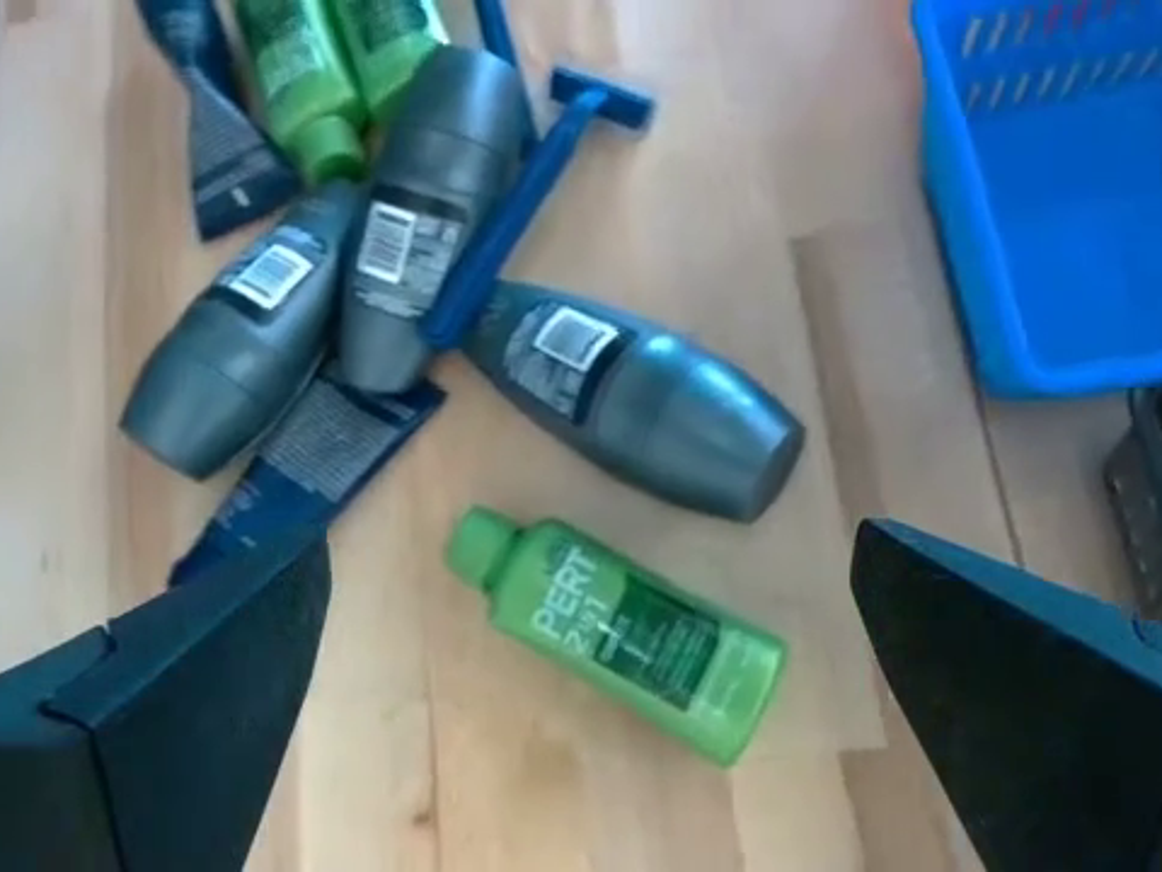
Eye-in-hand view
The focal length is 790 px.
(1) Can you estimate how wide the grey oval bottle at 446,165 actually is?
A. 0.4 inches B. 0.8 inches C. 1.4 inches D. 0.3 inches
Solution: C.
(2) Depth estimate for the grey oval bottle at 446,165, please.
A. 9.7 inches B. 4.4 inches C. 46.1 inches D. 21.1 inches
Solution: A.
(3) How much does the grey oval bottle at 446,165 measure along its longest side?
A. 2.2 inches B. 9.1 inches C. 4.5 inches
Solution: C.
